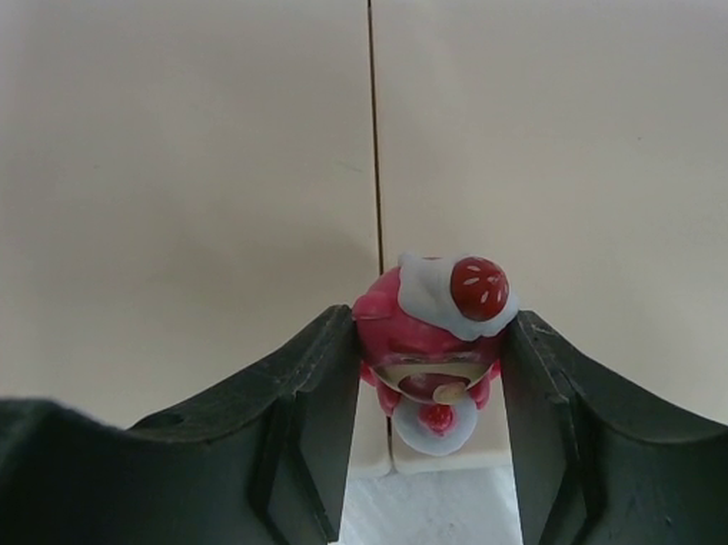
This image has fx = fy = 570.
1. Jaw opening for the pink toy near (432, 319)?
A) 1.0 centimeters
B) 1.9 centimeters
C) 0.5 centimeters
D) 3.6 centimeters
D
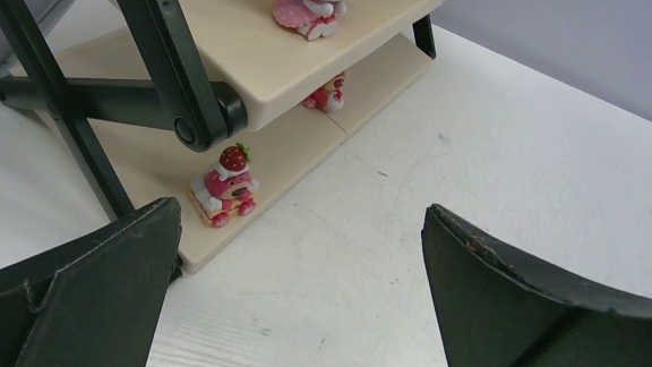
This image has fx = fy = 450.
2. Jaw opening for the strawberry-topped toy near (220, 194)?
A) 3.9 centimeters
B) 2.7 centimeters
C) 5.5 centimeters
C
